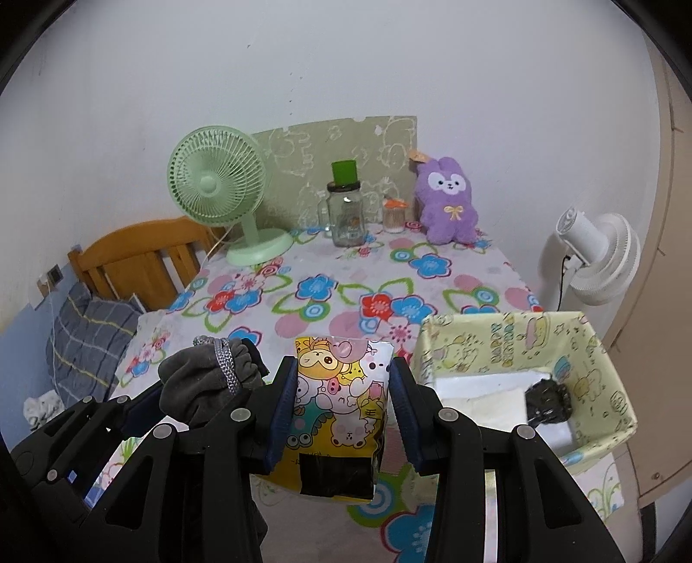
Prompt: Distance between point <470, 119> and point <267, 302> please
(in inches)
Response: 25 inches.

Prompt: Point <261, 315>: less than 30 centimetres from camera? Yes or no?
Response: No.

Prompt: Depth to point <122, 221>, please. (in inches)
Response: 27 inches.

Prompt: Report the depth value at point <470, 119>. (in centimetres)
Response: 50 centimetres.

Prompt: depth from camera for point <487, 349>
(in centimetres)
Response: 24 centimetres.

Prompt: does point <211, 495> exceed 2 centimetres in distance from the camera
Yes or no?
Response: Yes.

